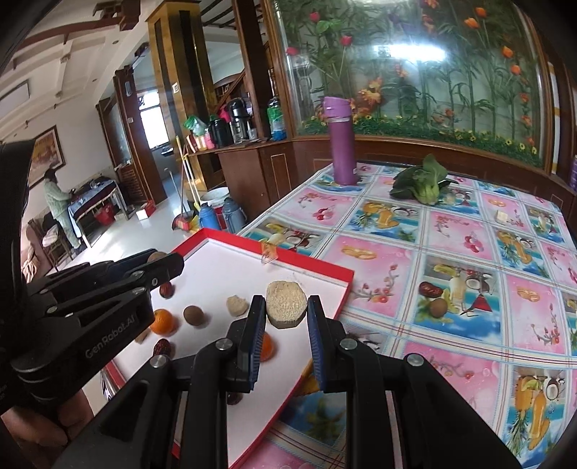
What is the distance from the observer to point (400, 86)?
0.91 meters

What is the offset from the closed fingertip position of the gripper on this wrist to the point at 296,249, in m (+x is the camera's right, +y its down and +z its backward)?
(0.015, -0.027, -0.220)

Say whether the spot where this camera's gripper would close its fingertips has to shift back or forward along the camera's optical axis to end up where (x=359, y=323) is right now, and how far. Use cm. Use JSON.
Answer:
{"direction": "forward", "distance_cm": 9.3}

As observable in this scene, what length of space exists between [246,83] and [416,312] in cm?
180.6

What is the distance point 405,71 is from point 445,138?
449 millimetres

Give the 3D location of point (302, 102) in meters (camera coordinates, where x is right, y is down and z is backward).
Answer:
(0.111, -0.967, -1.301)

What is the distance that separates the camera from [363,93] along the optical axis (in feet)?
3.36

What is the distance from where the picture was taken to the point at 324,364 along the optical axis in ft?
0.23

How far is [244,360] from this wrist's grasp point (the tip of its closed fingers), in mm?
59

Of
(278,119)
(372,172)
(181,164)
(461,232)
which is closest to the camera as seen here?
(461,232)

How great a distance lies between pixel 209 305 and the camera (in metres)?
0.26

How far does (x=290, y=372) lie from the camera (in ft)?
0.60

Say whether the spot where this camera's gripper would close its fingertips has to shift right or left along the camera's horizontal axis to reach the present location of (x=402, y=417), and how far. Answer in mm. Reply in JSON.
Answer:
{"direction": "right", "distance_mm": 37}

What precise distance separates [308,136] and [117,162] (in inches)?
168.16

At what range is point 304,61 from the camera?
109.0cm

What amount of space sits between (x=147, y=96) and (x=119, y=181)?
2.23 m

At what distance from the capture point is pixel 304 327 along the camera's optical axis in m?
0.23

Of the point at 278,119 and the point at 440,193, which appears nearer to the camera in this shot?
the point at 440,193

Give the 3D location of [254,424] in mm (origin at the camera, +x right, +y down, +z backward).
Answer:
(-28, 155, -143)

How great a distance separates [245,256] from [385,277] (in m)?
0.20

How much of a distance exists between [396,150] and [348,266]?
1116 millimetres

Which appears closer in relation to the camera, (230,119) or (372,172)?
(372,172)

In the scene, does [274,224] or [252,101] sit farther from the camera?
[252,101]

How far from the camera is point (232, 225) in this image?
1.70 metres

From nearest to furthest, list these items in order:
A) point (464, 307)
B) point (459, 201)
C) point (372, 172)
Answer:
point (464, 307) < point (459, 201) < point (372, 172)

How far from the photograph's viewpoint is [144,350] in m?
0.21

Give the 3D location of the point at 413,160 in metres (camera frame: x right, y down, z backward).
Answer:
(0.732, -0.481, -1.061)
